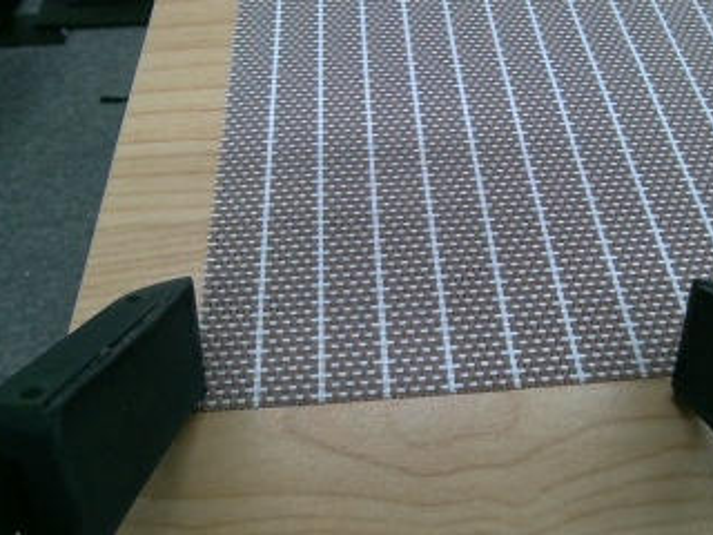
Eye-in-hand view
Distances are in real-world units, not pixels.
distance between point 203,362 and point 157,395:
0.028m
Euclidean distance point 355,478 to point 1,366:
0.966m
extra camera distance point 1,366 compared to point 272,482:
0.755m
